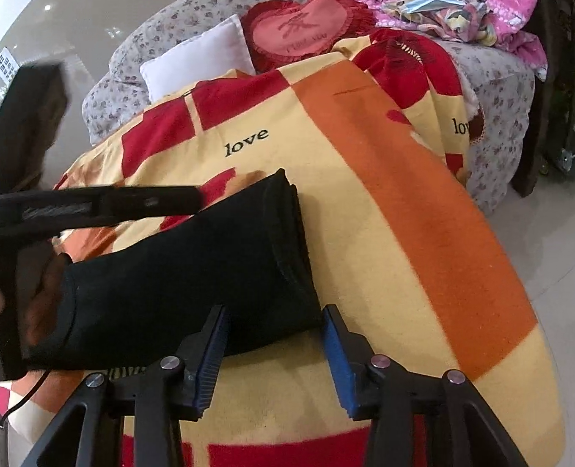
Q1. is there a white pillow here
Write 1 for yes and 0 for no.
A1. 1

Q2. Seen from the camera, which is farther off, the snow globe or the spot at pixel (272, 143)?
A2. No snow globe in view

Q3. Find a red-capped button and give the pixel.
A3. Can't see any red-capped button

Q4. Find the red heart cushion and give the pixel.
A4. (302, 27)

